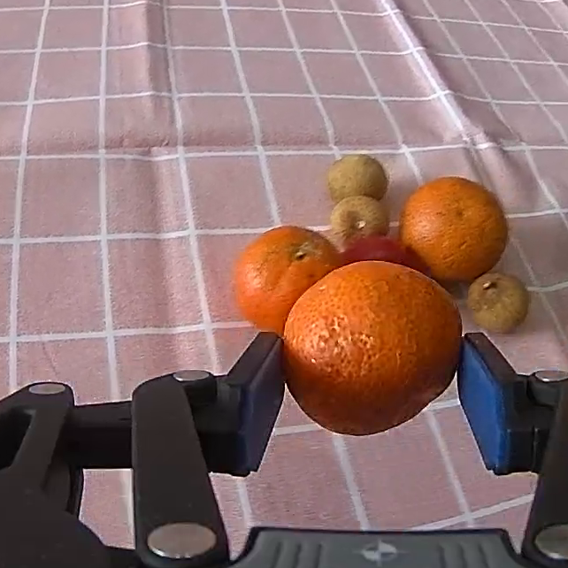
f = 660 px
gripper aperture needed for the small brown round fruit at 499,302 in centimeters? 2.7 cm
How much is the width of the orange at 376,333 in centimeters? 3.8 cm
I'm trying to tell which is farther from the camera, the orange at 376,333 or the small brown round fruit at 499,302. the small brown round fruit
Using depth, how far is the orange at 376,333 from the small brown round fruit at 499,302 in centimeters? 14.3 cm
